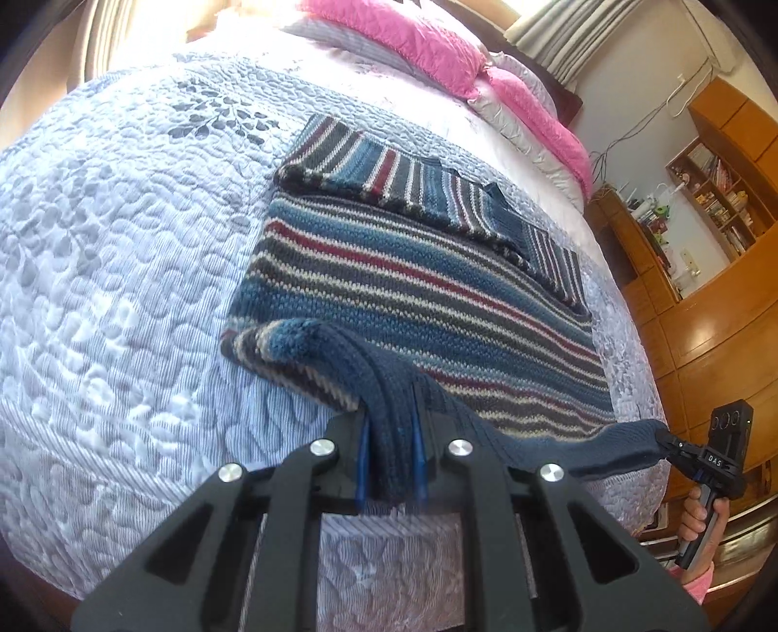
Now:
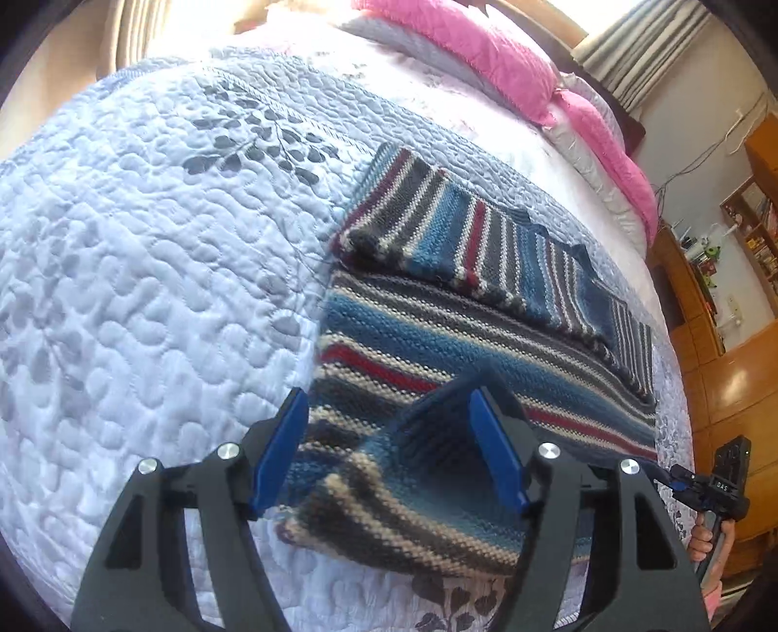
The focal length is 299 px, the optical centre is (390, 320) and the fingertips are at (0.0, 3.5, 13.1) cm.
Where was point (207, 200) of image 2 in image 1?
[187, 152]
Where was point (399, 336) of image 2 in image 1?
[320, 224]
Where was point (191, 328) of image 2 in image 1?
[177, 218]
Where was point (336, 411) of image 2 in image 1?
[272, 254]
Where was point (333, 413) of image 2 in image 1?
[269, 256]
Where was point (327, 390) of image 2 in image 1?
[266, 244]
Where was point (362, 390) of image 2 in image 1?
[290, 247]
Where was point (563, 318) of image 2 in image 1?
[465, 223]
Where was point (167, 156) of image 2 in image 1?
[156, 128]
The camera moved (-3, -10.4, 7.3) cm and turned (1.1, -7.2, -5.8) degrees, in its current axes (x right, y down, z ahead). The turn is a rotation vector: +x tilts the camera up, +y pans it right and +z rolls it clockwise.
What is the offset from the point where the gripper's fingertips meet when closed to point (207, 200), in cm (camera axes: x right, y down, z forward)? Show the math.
Match in image 1: (187, 152)
Lens distortion: too large to triangulate
Depth ≈ 18.2 cm
Right of the camera ≈ -13.8 cm
Down from the camera ≈ -9.0 cm
Offset = (right, down, depth) − fingertips = (-13.8, -9.0, 18.2) − (0.0, 3.5, 13.1) = (-13.8, -12.5, 5.1) cm
Between the fingers? no
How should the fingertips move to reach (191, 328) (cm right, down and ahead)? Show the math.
Match in image 1: (177, 218)
Lens distortion: too large to triangulate
Depth ≈ 14.6 cm
Right of the camera ≈ -11.5 cm
Down from the camera ≈ 0.5 cm
Offset = (right, down, depth) − fingertips = (-11.5, 0.5, 14.6) − (0.0, 3.5, 13.1) = (-11.5, -3.0, 1.5) cm
Between the fingers? no
